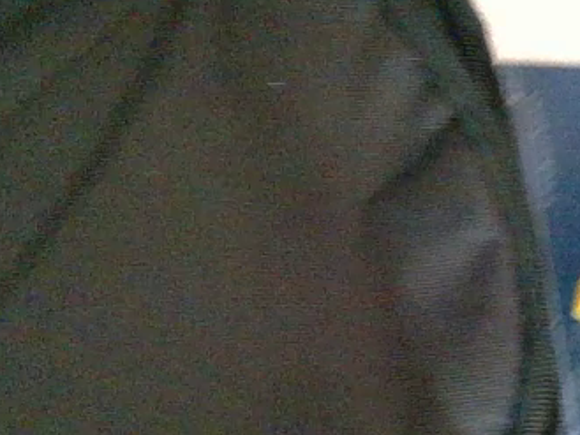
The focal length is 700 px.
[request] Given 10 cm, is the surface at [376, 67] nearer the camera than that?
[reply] no
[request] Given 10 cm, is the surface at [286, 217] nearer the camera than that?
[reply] no
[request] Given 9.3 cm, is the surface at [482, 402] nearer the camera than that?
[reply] no
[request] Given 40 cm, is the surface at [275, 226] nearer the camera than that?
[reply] yes
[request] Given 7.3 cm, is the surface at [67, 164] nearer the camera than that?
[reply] no
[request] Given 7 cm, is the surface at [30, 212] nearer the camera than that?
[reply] no
